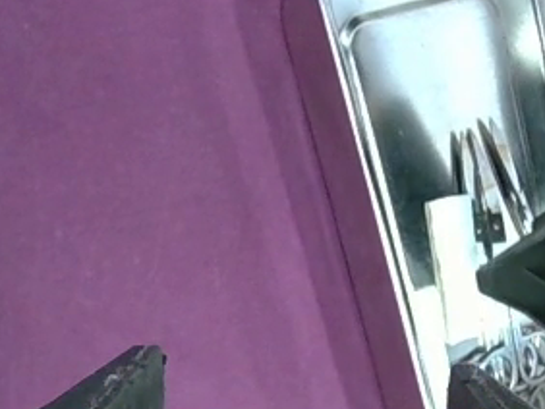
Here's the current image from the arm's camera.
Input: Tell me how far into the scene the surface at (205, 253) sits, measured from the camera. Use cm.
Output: 30.4 centimetres
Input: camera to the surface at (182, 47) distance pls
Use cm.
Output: 30.1 centimetres
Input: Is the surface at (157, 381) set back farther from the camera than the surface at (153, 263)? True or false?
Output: false
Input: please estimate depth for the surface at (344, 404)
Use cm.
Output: 33.3 centimetres
